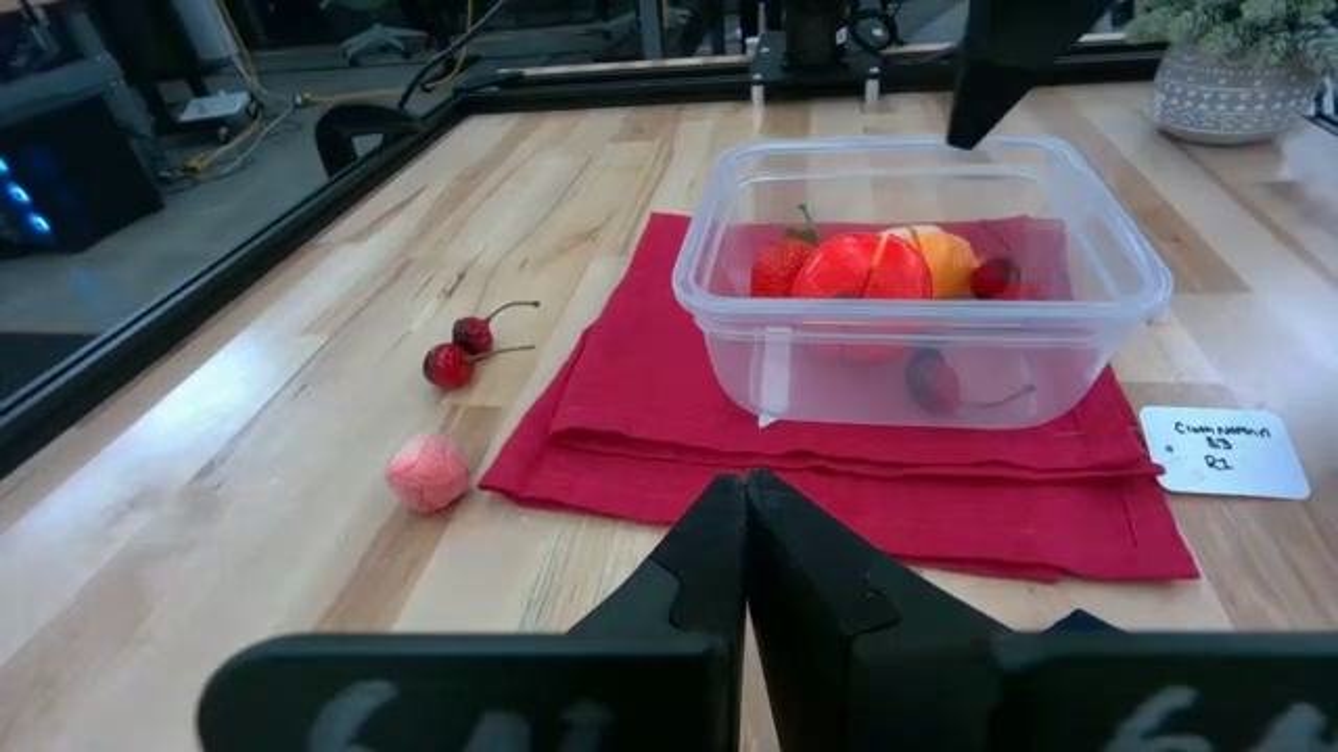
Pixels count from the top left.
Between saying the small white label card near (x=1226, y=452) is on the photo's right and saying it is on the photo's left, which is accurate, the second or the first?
the first
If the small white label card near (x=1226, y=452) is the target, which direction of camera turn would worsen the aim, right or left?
left
